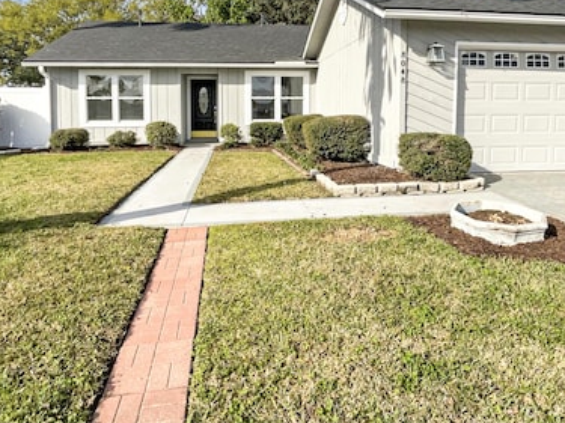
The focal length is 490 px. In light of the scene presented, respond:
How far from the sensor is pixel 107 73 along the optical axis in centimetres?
1506

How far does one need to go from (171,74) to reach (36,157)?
4.64 meters

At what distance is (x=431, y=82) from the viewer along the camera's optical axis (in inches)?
351

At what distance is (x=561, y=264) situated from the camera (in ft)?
15.1

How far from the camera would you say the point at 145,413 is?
8.74 ft

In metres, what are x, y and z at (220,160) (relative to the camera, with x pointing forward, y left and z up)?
(12.24, 1.53, 1.31)

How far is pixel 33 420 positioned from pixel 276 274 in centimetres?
225

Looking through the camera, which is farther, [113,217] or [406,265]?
[113,217]

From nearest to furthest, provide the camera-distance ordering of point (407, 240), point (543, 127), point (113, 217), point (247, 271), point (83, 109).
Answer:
point (247, 271) < point (407, 240) < point (113, 217) < point (543, 127) < point (83, 109)

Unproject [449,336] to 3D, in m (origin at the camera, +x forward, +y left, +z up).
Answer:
(3.29, -1.11, -0.82)

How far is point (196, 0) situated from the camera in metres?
29.4

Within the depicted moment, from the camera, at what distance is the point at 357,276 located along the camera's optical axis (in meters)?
4.36

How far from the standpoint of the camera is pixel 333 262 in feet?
15.5

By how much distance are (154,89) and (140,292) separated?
12.2m

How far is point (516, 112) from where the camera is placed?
9.37m

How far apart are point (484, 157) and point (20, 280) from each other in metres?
8.24

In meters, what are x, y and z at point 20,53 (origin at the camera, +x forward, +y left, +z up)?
(30.84, 16.57, 10.08)

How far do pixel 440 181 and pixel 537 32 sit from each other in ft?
12.9

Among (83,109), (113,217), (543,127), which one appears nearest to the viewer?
(113,217)

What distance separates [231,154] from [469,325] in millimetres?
10772

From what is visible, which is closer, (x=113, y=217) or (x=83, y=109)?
(x=113, y=217)

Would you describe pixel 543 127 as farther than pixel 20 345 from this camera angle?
Yes

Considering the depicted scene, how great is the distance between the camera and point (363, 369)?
294cm
